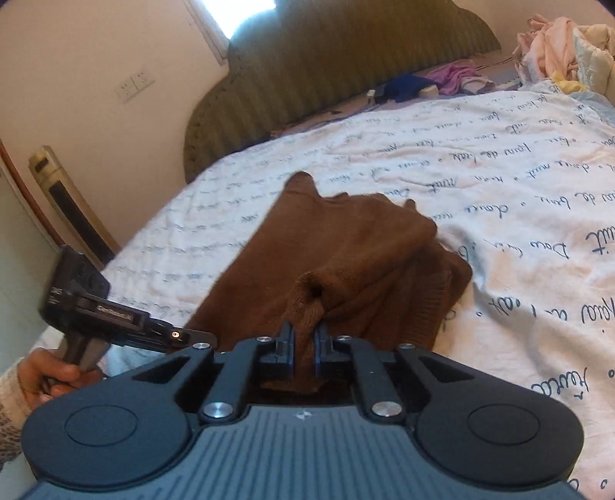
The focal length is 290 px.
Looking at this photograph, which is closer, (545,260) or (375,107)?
(545,260)

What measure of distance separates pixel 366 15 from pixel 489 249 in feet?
4.62

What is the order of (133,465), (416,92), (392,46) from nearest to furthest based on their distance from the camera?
1. (133,465)
2. (416,92)
3. (392,46)

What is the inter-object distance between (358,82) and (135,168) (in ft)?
3.56

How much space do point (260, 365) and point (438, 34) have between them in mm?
1810

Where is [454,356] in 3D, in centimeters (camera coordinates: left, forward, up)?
(-10.0, 16.5, -6.5)

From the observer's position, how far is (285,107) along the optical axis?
1116 millimetres

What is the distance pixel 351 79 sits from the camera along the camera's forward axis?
1132 mm

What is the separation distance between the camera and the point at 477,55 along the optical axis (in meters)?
1.21

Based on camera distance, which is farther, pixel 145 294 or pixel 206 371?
pixel 145 294

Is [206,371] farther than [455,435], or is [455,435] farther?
[206,371]

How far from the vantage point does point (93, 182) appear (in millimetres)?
998

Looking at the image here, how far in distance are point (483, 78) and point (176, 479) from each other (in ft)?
3.59

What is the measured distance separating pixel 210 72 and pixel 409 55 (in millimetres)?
983

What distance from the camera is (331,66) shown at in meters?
1.08

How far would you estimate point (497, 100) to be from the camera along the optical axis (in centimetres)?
38.5

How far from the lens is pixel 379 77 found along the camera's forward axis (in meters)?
1.16

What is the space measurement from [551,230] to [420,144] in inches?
10.96

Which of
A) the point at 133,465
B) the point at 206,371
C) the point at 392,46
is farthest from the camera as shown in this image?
the point at 392,46

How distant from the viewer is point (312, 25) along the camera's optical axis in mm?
961

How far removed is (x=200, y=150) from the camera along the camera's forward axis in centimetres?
109.4

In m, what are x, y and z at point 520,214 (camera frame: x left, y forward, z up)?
(-0.204, 0.213, 0.042)

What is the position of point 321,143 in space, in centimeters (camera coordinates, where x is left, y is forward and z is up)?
(-3.6, 57.1, 24.4)
